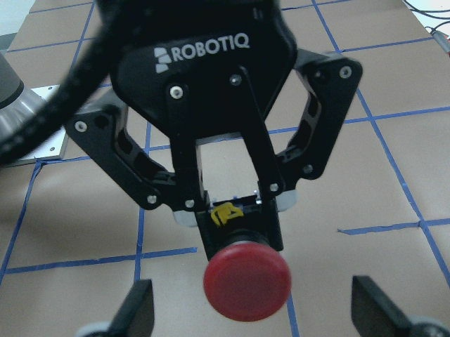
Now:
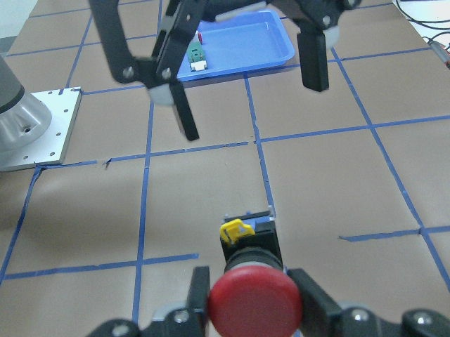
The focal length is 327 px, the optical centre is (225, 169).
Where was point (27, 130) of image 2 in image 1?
hidden
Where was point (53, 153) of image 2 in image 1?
[53, 148]
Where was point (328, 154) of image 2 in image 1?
hidden
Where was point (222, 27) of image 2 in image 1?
hidden
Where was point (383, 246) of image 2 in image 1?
[382, 238]
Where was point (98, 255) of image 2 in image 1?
[97, 249]
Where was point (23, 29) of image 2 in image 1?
[23, 25]
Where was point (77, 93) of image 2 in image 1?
hidden
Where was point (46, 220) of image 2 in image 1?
[47, 215]
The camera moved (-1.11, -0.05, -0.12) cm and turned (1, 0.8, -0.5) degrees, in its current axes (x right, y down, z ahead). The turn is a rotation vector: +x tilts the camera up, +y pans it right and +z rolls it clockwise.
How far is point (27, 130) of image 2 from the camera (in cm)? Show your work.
In image 1: hidden, so can't triangulate
Depth by eye ≈ 71.5 cm
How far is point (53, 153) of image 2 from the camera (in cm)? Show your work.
In image 1: (53, 148)
Lens distortion: small
Corrected for the turn = (53, 148) rotated by (-1, -0.8, 0.5) degrees = (47, 152)
Disparity in x = 47 - 53 = -6 px, too small to triangulate
Depth by eye ≈ 69.8 cm
